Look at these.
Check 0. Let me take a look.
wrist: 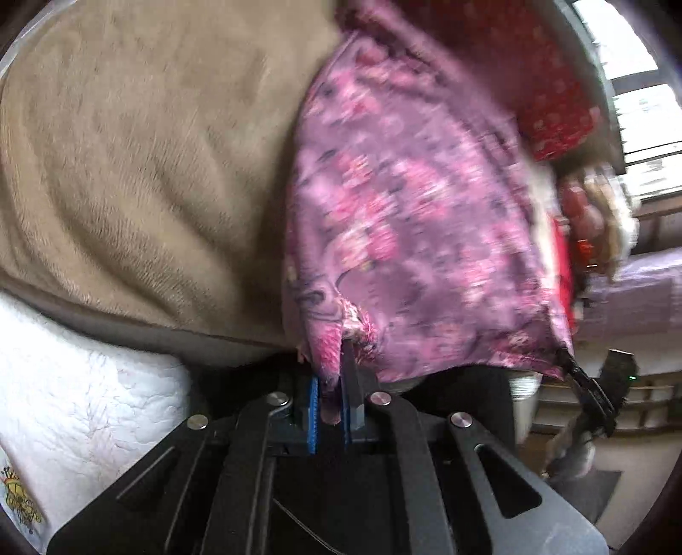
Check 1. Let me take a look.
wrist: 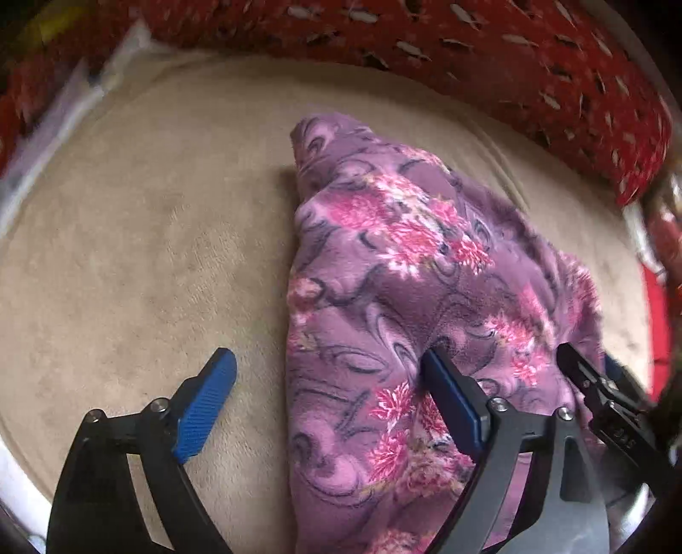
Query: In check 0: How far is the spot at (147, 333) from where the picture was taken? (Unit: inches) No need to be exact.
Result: 4 inches.
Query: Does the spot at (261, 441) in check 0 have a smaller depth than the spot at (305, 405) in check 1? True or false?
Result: True.
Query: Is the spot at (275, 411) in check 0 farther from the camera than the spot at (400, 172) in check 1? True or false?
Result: False.
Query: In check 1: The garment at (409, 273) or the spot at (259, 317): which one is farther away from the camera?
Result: The spot at (259, 317).
